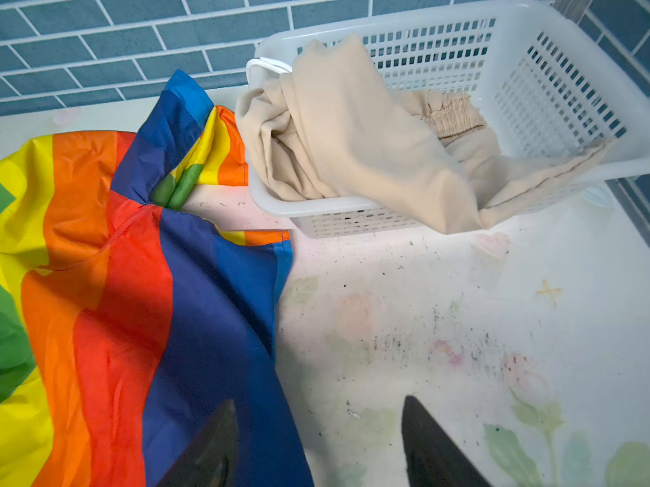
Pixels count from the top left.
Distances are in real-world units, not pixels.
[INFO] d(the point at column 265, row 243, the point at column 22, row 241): 10.8 inches
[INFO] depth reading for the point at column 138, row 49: 18.5 inches
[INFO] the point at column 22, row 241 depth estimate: 11.7 inches
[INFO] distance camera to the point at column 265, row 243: 12.8 inches
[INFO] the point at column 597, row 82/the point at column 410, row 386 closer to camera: the point at column 410, row 386
